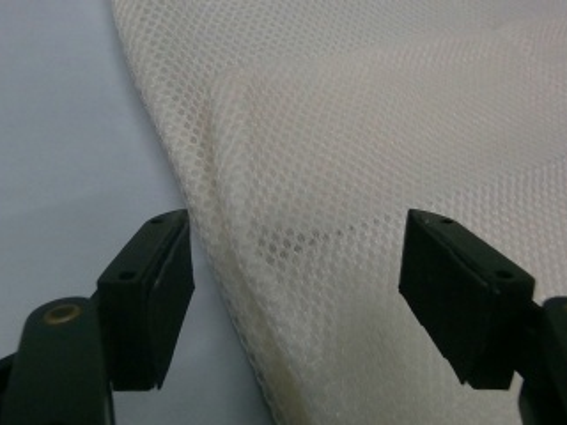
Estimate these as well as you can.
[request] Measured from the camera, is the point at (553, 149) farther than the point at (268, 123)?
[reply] Yes
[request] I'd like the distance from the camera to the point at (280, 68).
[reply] 163 millimetres
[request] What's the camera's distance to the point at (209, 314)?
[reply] 127 millimetres
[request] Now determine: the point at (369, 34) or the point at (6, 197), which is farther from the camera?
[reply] The point at (369, 34)
